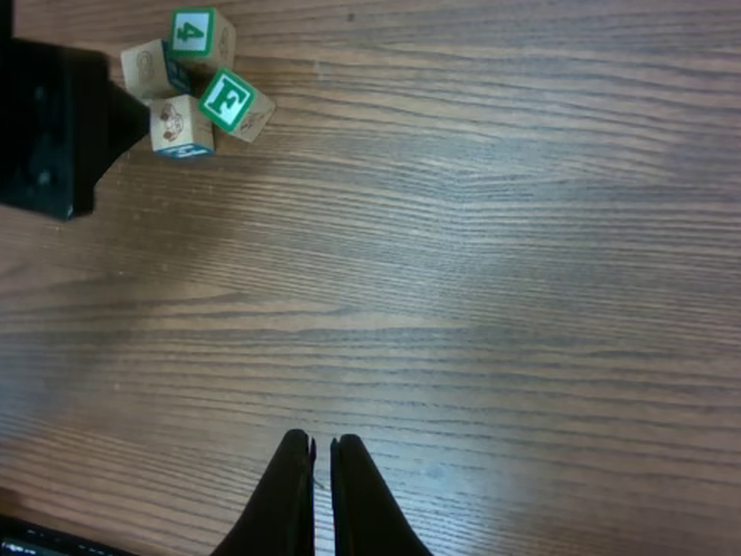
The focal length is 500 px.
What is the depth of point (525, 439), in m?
0.293
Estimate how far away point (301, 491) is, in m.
0.072
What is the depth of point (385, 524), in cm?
6.1
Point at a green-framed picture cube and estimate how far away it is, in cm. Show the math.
Pixel: (235, 105)
Opposite edges: (208, 87), (264, 126)
Apparent size = √((264 - 208)² + (126 - 87)²) = 68 px
Real size ≈ 4.0 cm
Distance from the camera = focal length × real size / apparent size = 500 × 4.0 / 68 = 29.4 cm
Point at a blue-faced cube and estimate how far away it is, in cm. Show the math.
Pixel: (179, 124)
Opposite edges: (178, 98), (184, 158)
Apparent size = √((184 - 178)² + (158 - 98)²) = 60 px
Real size ≈ 3.7 cm
Distance from the camera = focal length × real size / apparent size = 500 × 3.7 / 60 = 30.8 cm
